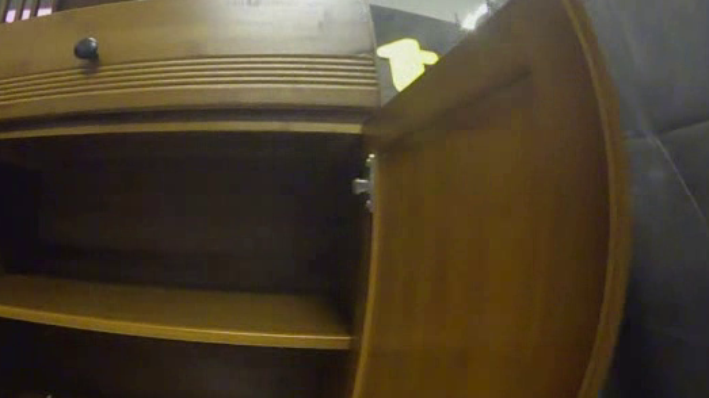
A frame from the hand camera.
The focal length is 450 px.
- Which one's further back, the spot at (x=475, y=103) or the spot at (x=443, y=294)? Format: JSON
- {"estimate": "spot at (x=443, y=294)"}
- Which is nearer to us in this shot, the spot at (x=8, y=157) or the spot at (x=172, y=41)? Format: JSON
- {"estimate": "spot at (x=172, y=41)"}
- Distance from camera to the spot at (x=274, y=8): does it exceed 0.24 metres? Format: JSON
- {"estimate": true}
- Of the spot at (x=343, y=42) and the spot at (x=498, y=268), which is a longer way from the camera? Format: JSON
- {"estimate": "spot at (x=343, y=42)"}
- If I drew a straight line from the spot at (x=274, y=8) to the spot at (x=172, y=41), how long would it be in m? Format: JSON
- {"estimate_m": 0.111}
